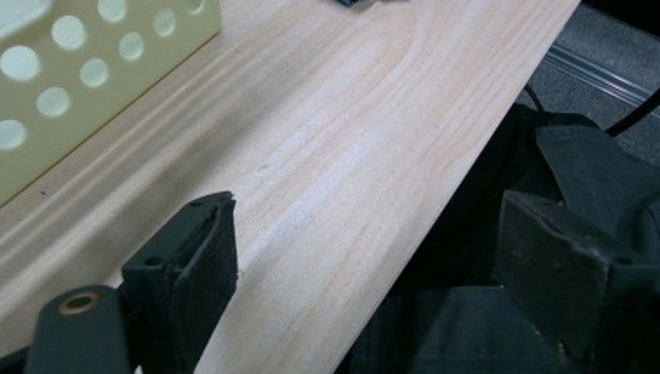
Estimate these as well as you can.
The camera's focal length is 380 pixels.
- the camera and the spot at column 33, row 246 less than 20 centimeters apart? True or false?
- true
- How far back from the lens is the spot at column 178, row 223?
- 7.8 centimeters
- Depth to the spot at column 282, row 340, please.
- 10.7 centimeters
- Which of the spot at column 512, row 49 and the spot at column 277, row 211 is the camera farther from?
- the spot at column 512, row 49
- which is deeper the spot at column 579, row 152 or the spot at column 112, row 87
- the spot at column 579, row 152
